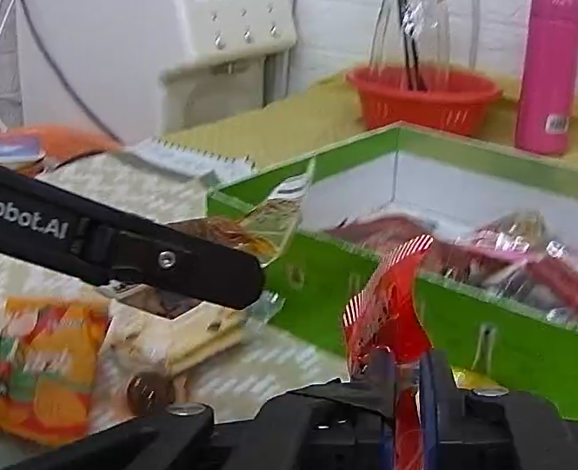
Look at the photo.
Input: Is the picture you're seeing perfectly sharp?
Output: No, the picture is somewhat soft and blurry.
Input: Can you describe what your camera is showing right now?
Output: A gripper is holding a shiny red wrapper on a table with snack packets, a green-sided open box, an orange-red basket and a pink bottle, while a black robot arm part reaches in from the left.
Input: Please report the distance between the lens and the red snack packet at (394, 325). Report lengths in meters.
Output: Maybe 0.14 metres.
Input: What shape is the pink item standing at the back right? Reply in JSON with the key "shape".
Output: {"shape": "cylindrical"}
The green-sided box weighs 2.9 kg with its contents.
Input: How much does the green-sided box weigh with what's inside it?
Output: It weighs 2.9 kg with its contents.
